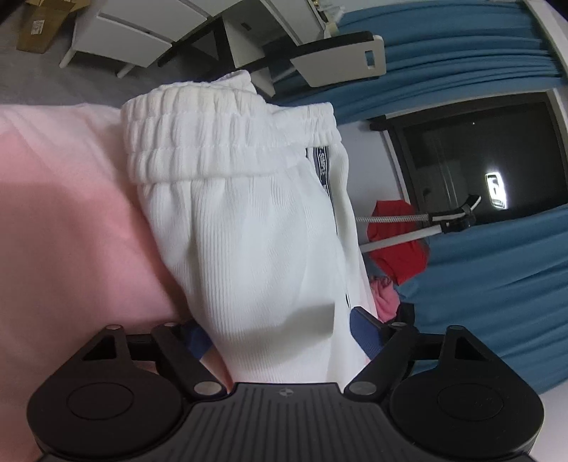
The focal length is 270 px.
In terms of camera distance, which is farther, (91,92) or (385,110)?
(385,110)

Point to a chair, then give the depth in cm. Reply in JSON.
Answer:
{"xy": [340, 60], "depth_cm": 88.8}

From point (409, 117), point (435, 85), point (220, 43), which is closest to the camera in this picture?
point (220, 43)

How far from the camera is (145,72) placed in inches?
37.56

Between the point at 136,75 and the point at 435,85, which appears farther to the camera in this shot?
the point at 435,85

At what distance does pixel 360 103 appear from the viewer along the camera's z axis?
1417mm

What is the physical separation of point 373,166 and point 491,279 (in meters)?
1.121

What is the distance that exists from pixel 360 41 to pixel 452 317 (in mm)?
1750

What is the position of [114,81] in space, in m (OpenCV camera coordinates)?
(-0.743, -0.709, 0.785)

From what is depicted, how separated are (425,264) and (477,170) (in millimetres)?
880

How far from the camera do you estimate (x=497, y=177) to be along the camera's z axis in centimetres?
139.9

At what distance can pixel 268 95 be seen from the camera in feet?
3.834

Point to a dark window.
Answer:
(472, 156)

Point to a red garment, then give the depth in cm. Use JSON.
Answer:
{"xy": [403, 261], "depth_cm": 130.4}

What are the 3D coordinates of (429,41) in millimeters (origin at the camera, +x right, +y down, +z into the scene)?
(941, -1371, 1178)

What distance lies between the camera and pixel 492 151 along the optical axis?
138.6cm

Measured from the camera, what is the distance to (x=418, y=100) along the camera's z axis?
4.301 feet

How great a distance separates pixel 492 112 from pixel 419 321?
64.72 inches

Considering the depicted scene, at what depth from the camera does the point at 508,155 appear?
1.335m

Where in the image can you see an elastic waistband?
(220, 139)

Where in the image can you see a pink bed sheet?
(64,220)

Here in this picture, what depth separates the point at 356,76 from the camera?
1.045m
